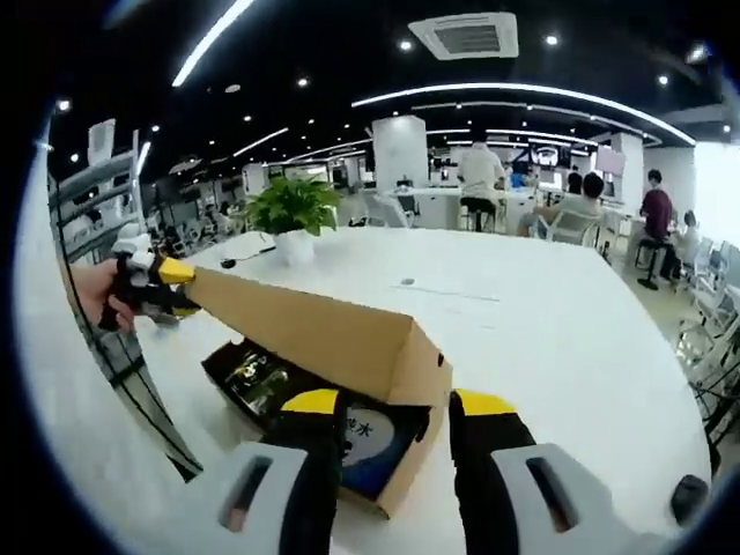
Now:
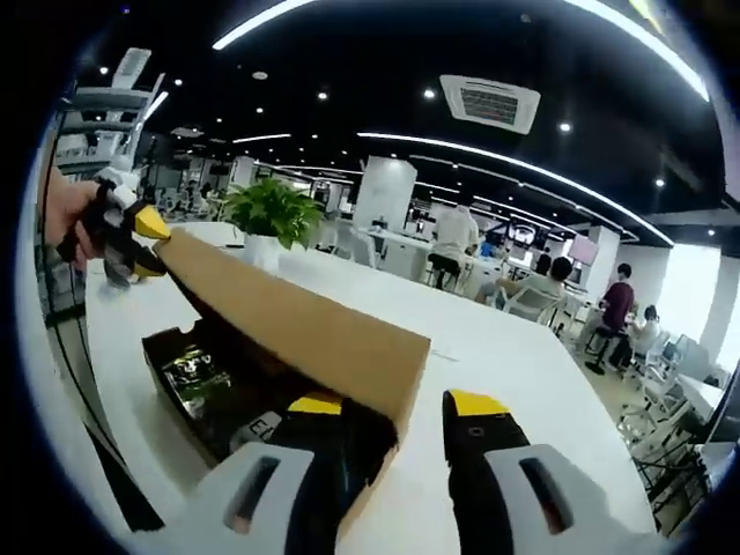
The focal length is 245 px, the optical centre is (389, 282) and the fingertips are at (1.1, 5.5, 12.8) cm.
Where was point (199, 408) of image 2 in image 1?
[262, 405]
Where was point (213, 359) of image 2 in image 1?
[268, 359]
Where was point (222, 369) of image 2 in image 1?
[277, 366]
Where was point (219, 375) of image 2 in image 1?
[275, 371]
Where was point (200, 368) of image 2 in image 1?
[258, 369]
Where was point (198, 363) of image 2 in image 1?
[256, 366]
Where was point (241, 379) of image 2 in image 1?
[293, 372]
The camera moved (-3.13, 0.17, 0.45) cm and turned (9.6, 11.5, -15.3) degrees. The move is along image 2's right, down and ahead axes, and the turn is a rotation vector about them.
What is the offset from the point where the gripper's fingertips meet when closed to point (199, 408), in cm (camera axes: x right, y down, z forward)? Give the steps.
Same point in image 1: (262, 405)
Lens distortion: too large to triangulate
Depth ≈ 16.1 cm
Right of the camera ≈ -18.7 cm
Down from the camera ≈ 12.5 cm
From the fingertips = (right, down, depth) - fingertips = (-18.7, 12.5, 16.1) - (1.1, 5.5, 12.8) = (-19.8, 7.0, 3.3) cm
Would closing now pinch that exact spot? no
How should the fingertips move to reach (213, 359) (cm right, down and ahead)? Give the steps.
Same point in image 1: (268, 359)
Lens distortion: too large to triangulate
Depth ≈ 23.2 cm
Right of the camera ≈ -21.7 cm
Down from the camera ≈ 9.4 cm
From the fingertips = (right, down, depth) - fingertips = (-21.7, 9.4, 23.2) - (1.1, 5.5, 12.8) = (-22.8, 3.9, 10.4) cm
Would closing now pinch that exact spot? no
